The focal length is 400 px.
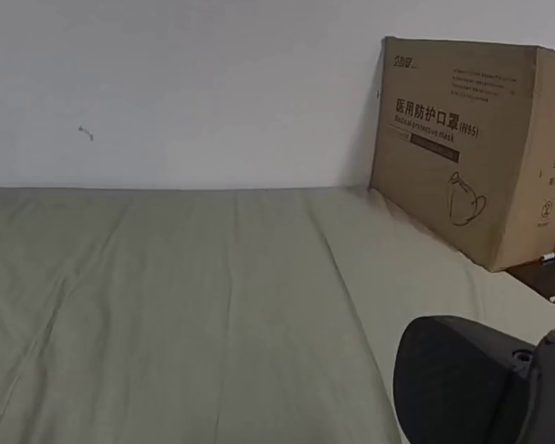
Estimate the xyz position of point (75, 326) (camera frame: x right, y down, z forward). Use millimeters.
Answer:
(-297, 174, 564)

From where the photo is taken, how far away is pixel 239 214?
1057 mm

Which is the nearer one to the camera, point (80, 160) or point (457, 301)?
point (457, 301)

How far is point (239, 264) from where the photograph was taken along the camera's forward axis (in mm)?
827

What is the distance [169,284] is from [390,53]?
995 mm

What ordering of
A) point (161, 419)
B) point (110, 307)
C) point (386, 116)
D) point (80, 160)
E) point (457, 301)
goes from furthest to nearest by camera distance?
point (386, 116)
point (80, 160)
point (457, 301)
point (110, 307)
point (161, 419)

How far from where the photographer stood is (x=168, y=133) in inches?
44.07

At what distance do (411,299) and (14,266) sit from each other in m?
0.761

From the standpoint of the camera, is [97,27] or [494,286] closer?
[494,286]

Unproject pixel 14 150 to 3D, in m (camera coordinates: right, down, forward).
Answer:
(-0.752, -0.183, 0.984)

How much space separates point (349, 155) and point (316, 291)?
0.696 m

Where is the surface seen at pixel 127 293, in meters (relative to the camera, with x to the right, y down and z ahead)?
(-0.253, 0.131, 0.671)

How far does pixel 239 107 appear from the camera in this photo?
115.9cm

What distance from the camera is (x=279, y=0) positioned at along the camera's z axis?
3.494 ft

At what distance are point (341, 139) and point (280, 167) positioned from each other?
0.748 feet

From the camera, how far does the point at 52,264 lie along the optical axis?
701 mm

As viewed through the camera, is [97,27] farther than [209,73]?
No

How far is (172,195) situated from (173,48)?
0.421 metres

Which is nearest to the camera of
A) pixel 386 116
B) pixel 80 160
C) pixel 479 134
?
pixel 479 134

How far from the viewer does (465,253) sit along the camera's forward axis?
3.224ft

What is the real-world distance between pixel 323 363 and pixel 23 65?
1032 mm

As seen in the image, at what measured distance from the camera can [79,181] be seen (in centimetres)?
108.7

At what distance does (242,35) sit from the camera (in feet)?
3.523
